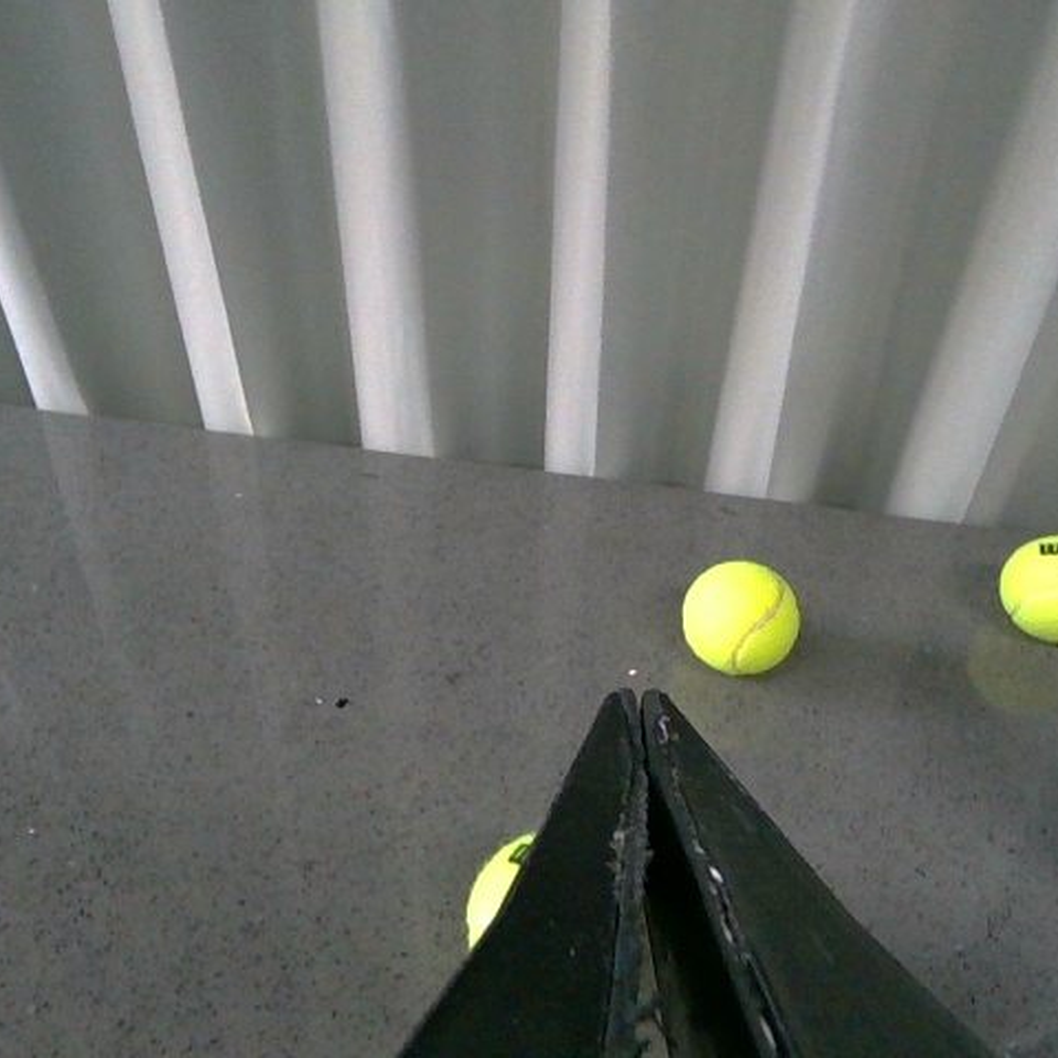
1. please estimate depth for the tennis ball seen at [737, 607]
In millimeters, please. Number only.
494
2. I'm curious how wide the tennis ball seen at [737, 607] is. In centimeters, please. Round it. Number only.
7
